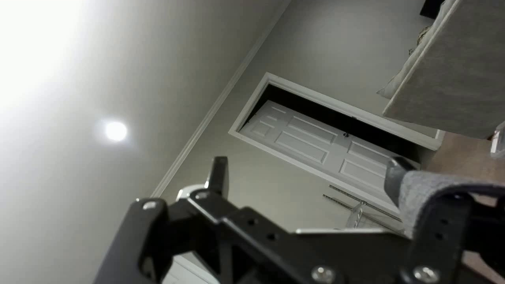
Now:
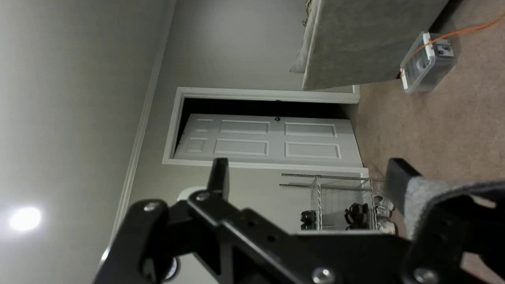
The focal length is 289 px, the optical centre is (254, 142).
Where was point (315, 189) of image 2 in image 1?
[356, 213]
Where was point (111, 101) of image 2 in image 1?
[208, 64]
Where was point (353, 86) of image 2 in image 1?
[438, 131]
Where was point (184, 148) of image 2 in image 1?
[251, 127]
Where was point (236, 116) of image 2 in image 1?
[308, 117]
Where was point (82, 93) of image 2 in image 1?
[189, 49]
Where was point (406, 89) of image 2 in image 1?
[493, 153]
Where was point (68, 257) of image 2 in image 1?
[129, 177]
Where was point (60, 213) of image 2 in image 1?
[137, 139]
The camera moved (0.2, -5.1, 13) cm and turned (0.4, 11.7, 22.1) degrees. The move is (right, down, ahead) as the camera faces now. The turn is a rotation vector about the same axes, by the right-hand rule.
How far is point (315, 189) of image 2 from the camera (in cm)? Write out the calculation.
In image 1: (356, 213)
Lens distortion: small
Corrected for the turn = (356, 213) rotated by (-0.4, -11.7, -22.1) degrees = (313, 181)
Shift in y = 181 - 189 = -8 px, too small to triangulate
Estimated depth ≈ 262.8 cm
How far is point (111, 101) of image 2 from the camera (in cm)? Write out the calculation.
In image 1: (208, 64)
Lens distortion: small
Corrected for the turn = (208, 64) rotated by (-0.4, -11.7, -22.1) degrees = (118, 97)
Shift in x = 118 - 111 = 7 px, too small to triangulate
Estimated depth ≈ 268.0 cm
